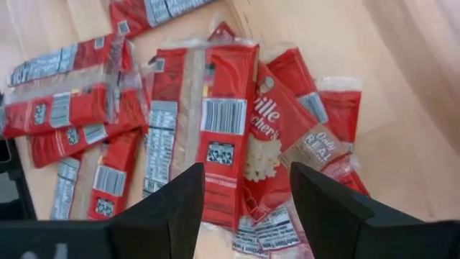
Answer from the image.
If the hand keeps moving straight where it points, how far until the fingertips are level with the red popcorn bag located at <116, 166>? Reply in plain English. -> The gripper's remaining advance to be level with the red popcorn bag located at <116, 166> is 13.0 centimetres.
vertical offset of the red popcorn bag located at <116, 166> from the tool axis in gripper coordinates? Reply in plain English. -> The up/down offset of the red popcorn bag located at <116, 166> from the tool axis, in the tool frame, is 7.0 centimetres down.
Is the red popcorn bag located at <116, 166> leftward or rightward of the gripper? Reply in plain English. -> Aligning the TCP with the red popcorn bag located at <116, 166> requires a shift to the left.
